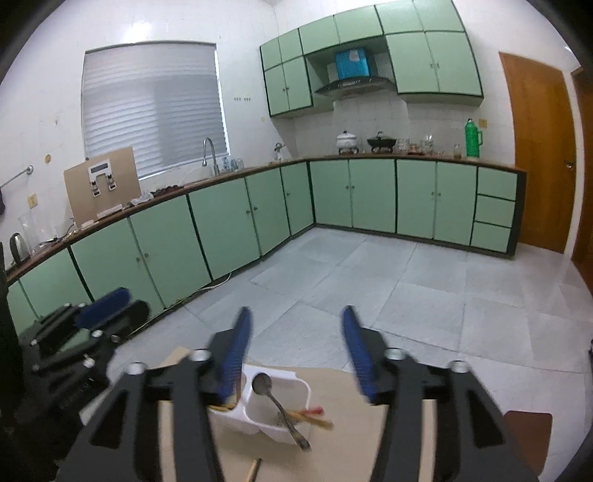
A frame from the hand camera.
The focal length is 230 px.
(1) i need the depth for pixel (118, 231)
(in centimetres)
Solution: Relative to the camera, pixel (118, 231) sits at a depth of 101.5 cm.
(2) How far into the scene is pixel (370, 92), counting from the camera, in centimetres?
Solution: Pixel (370, 92) lies at roughly 185.1 cm from the camera.
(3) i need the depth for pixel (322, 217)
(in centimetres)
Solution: From the lens, pixel (322, 217) is about 244.6 cm away.
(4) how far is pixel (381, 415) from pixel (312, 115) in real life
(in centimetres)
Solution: Pixel (381, 415) lies at a distance from pixel (312, 115) of about 296.2 cm.
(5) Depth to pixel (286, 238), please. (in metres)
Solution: Pixel (286, 238) is at a depth of 2.163 m.
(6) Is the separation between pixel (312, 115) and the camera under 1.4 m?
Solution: no
